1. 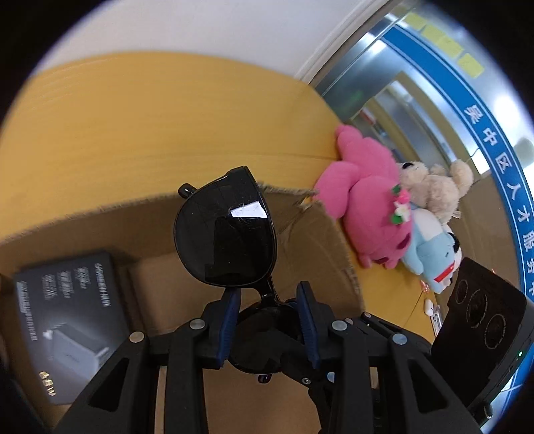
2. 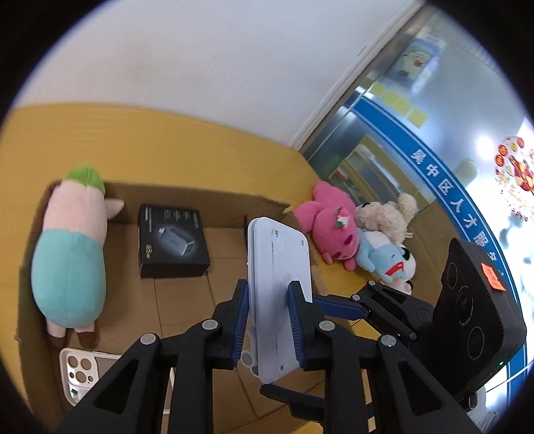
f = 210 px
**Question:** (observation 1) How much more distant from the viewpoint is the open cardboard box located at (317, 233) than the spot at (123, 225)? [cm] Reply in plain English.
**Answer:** Compared with the spot at (123, 225), the open cardboard box located at (317, 233) is farther from the lens by 10.0 cm.

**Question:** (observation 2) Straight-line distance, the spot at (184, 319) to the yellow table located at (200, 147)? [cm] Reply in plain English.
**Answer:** The actual distance between the spot at (184, 319) and the yellow table located at (200, 147) is close to 45.2 cm.

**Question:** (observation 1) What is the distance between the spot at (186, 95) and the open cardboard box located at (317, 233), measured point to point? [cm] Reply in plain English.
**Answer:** The straight-line distance between the spot at (186, 95) and the open cardboard box located at (317, 233) is 31.4 cm.

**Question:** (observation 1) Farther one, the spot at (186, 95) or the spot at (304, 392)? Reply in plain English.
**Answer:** Of the pair the spot at (186, 95) and the spot at (304, 392), the one farther out is the spot at (186, 95).

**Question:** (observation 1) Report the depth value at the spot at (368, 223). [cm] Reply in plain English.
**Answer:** The spot at (368, 223) has a depth from the camera of 26.9 cm.

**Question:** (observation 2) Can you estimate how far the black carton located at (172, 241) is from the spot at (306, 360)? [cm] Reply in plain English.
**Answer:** Measured in 3D, the distance from the spot at (306, 360) to the black carton located at (172, 241) is 24.1 cm.

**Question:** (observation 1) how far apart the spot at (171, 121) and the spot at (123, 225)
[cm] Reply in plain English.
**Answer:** The vector from the spot at (171, 121) to the spot at (123, 225) has a length of 20.3 cm.

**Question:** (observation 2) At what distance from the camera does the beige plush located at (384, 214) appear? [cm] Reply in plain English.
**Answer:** The distance from the camera to the beige plush located at (384, 214) is 51.8 cm.

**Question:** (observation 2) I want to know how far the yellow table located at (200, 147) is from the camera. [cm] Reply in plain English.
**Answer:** From the lens, the yellow table located at (200, 147) is about 51.6 cm away.

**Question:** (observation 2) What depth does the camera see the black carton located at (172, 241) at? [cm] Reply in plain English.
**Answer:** Along the camera's viewing axis, the black carton located at (172, 241) is 25.4 cm out.

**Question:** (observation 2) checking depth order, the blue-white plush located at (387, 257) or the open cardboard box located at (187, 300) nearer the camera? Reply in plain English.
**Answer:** In the comparison between the blue-white plush located at (387, 257) and the open cardboard box located at (187, 300), the closer to the camera is the open cardboard box.

